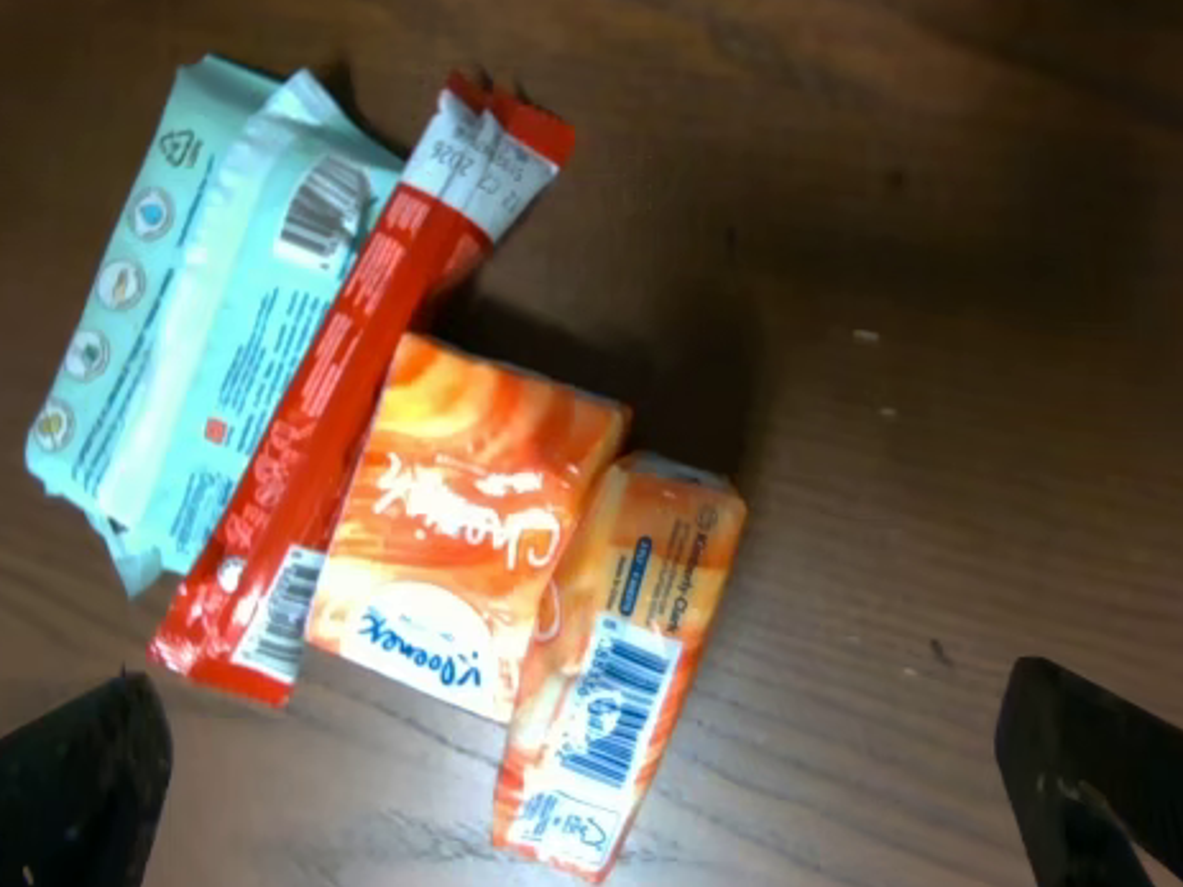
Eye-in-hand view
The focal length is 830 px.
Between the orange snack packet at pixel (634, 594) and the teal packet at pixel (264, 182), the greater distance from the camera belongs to the teal packet.
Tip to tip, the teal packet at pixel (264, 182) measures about 12cm.
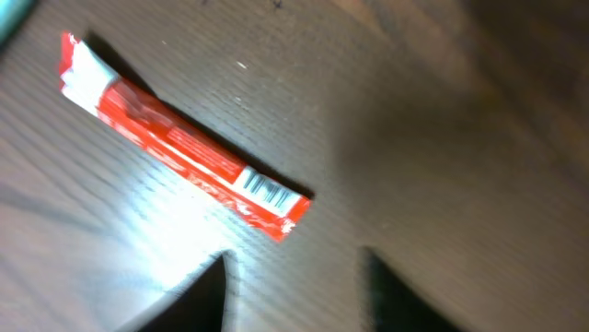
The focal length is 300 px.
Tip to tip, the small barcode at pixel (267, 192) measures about 3cm.
